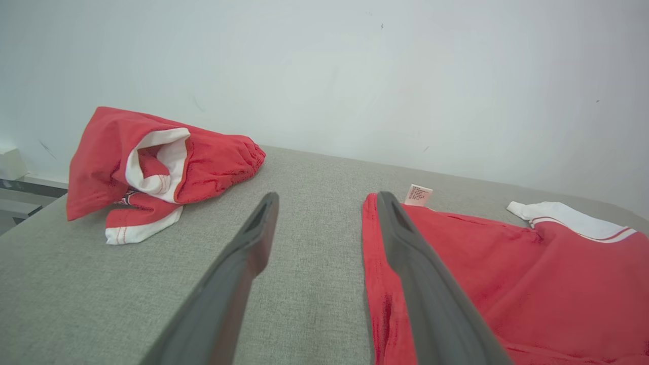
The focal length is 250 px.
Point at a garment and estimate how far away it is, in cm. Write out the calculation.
Location: (152, 163)
Opposite edges: (150, 234), (176, 122)
Apparent size = sqrt((176 - 150)^2 + (234 - 122)^2) = 115 px
True size: about 11.7 cm
Depth = focal length * true size / apparent size = 250 * 11.7 / 115 = 25.4 cm
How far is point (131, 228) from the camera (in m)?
0.228
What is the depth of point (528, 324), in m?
0.216
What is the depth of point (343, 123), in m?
0.608
